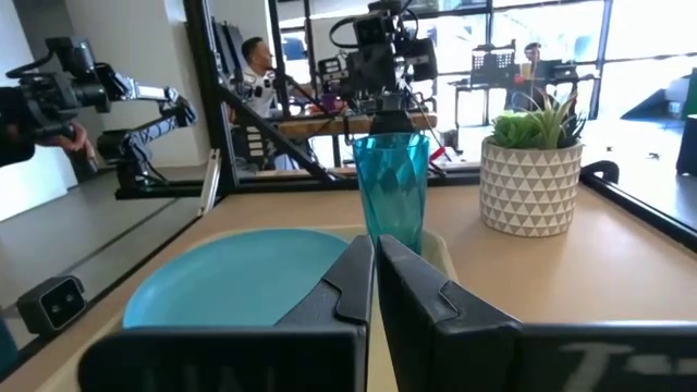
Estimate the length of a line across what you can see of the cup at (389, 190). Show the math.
True size ≈ 8.0 cm
Opposite edges: (360, 189), (425, 193)
Size in the image = √((425 - 360)² + (193 - 189)²) = 65 px
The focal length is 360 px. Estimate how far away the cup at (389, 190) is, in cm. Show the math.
Distance = focal length · true size / size in the image = 360 · 8.0 / 65 = 44.3 cm
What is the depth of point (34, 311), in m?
0.378
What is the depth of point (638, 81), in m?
3.915
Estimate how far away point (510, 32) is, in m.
3.848
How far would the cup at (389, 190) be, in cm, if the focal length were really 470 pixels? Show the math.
Distance = focal length · true size / size in the image = 470 · 8.0 / 65 = 57.8 cm
